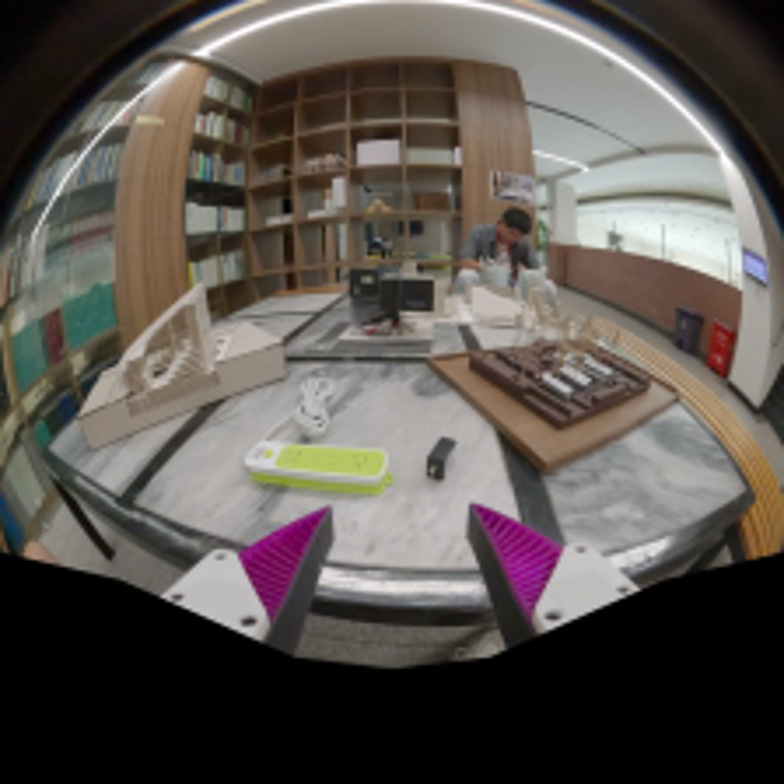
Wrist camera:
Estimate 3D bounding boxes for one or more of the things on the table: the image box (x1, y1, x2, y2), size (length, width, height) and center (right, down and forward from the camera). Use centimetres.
- green white power strip: [245, 441, 392, 494]; [19.7, 5.7, 3.1]; [-9.9, 10.4, 39.3] cm
- small black object: [427, 438, 455, 480]; [4.1, 2.2, 4.0]; [6.5, 9.3, 39.4] cm

